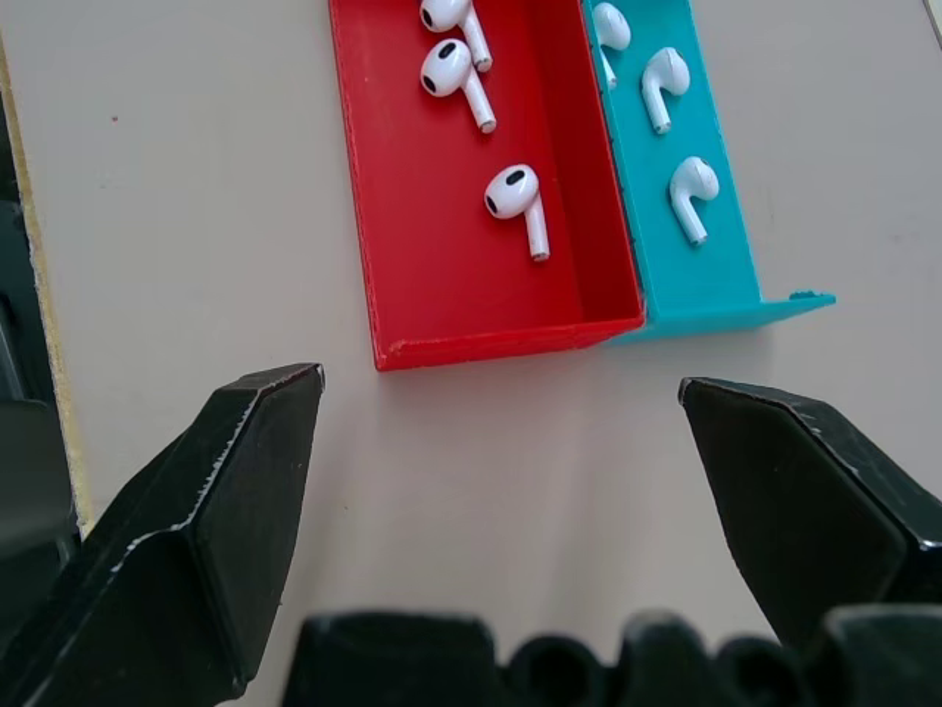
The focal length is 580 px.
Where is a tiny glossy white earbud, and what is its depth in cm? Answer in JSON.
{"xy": [695, 177], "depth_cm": 21.0}
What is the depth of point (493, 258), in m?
0.189
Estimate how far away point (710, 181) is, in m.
0.211
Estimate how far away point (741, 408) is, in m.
0.085
